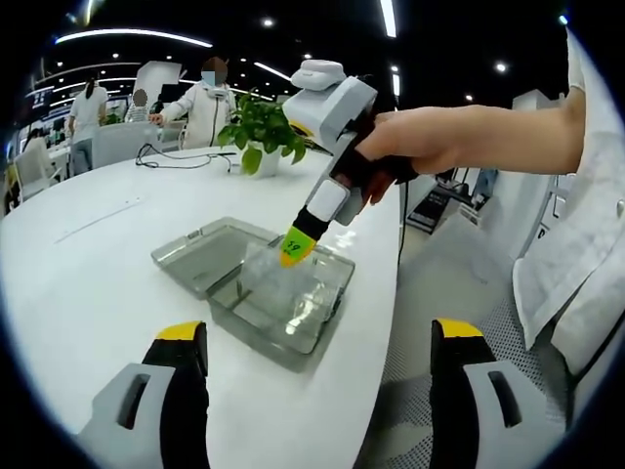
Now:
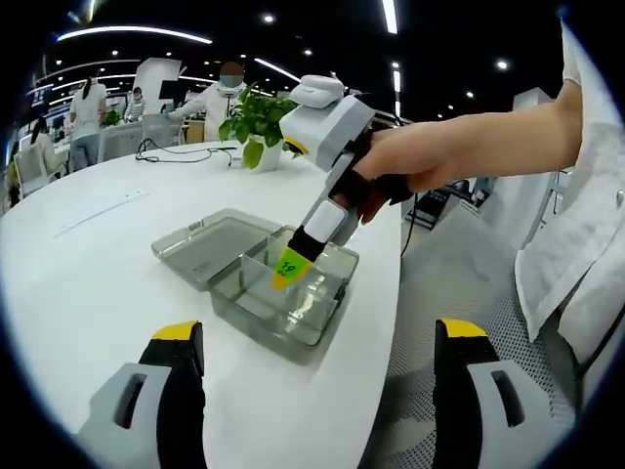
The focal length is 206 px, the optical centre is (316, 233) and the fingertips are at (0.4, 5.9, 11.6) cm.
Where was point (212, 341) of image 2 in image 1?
[212, 347]
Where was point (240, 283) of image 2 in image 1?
[238, 292]
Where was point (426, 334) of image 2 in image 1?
[422, 342]
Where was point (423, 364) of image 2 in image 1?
[418, 372]
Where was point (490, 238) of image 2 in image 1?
[488, 248]
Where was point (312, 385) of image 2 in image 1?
[308, 392]
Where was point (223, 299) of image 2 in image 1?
[221, 308]
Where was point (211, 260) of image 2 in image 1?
[209, 269]
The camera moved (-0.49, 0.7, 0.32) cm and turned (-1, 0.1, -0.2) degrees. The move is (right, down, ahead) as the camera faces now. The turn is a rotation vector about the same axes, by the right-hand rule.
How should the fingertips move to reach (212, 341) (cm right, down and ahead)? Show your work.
Match in image 1: (212, 347)
Lens distortion: too large to triangulate
Depth ≈ 15.9 cm
Right of the camera ≈ -10.0 cm
Down from the camera ≈ 10.4 cm
From the fingertips = (right, down, depth) - fingertips = (-10.0, 10.4, 15.9) - (0.4, 5.9, 11.6) = (-10.4, 4.5, 4.3) cm
Between the fingers? no
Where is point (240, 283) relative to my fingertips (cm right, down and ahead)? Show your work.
Match in image 1: (238, 292)
Lens distortion: small
With the camera's turn undone = (238, 292) rotated by (1, -0.1, 0.2) degrees = (238, 288)
Shift in y = 288 - 283 = 5 px, too small to triangulate
Depth ≈ 22.1 cm
Right of the camera ≈ -8.8 cm
Down from the camera ≈ 5.8 cm
From the fingertips = (right, down, depth) - fingertips = (-8.8, 5.8, 22.1) - (0.4, 5.9, 11.6) = (-9.2, -0.1, 10.5) cm
Between the fingers? no
